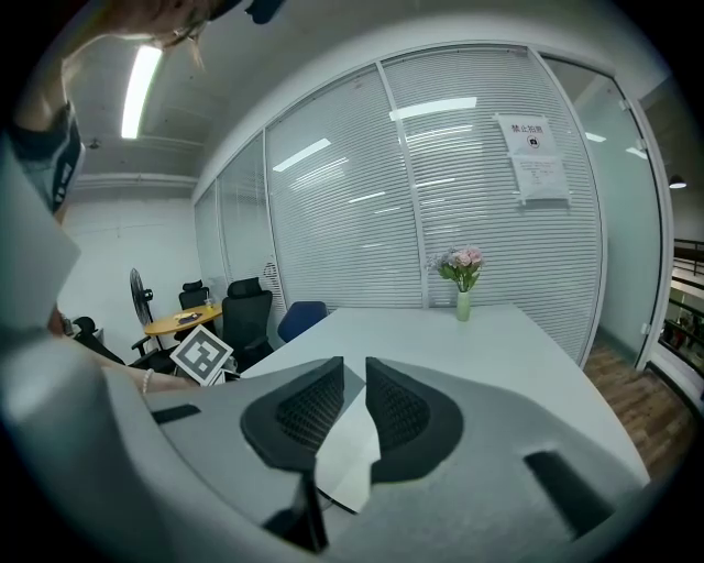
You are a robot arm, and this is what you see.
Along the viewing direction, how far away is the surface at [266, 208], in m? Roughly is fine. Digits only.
1.22
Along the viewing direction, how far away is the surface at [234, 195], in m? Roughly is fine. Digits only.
1.43
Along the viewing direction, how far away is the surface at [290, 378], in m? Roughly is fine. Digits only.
0.08
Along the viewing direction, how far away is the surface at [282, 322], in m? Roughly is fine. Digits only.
1.09
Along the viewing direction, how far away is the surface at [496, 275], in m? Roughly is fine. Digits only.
0.67
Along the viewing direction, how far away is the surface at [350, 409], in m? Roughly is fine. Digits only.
0.31
